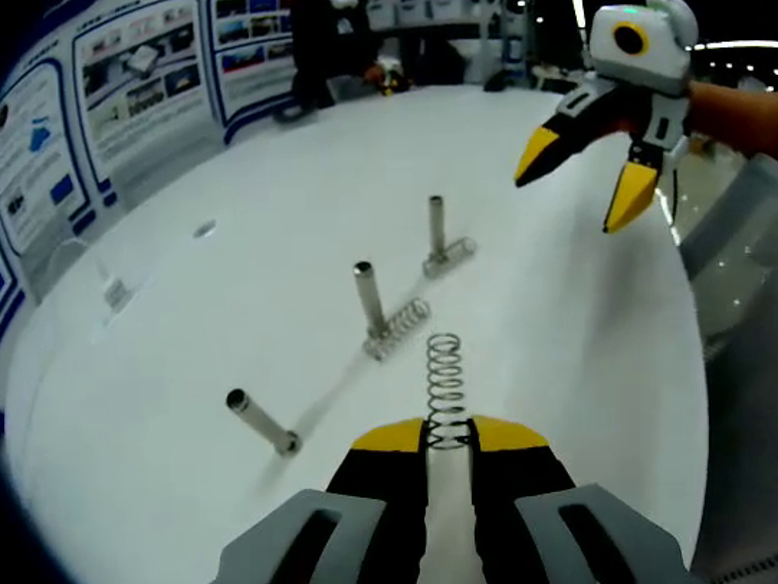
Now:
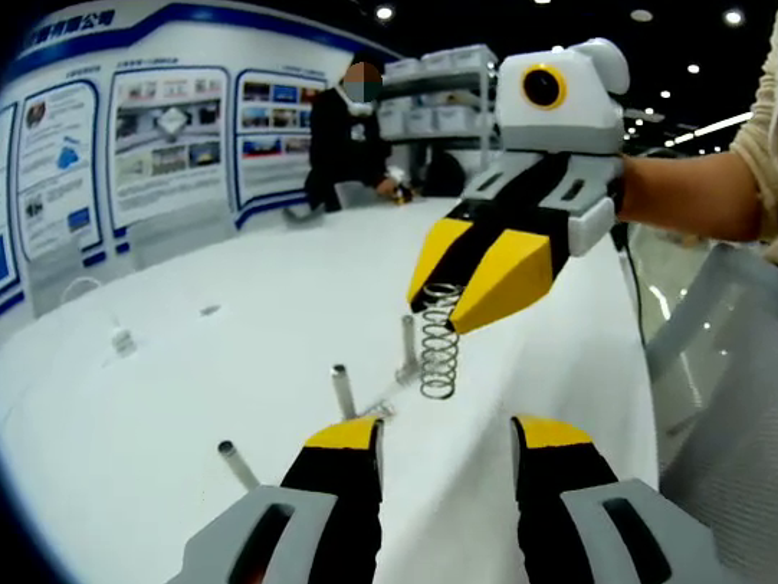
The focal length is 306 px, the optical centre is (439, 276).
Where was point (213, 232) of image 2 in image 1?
[201, 152]
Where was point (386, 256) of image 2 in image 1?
[391, 142]
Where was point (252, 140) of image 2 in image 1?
[231, 53]
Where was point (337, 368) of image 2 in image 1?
[359, 267]
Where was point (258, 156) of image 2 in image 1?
[239, 68]
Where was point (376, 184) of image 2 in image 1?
[363, 72]
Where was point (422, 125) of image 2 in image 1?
[414, 15]
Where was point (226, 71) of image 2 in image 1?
out of view
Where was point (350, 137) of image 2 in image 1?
[337, 32]
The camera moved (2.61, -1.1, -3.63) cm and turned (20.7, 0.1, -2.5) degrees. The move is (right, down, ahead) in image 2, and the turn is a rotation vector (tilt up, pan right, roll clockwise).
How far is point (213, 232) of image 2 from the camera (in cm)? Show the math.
Match in image 1: (201, 152)
Lens distortion: too large to triangulate
Depth ≈ 87.5 cm
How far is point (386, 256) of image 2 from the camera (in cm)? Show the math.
Match in image 1: (391, 142)
Lens distortion: too large to triangulate
Depth ≈ 65.5 cm
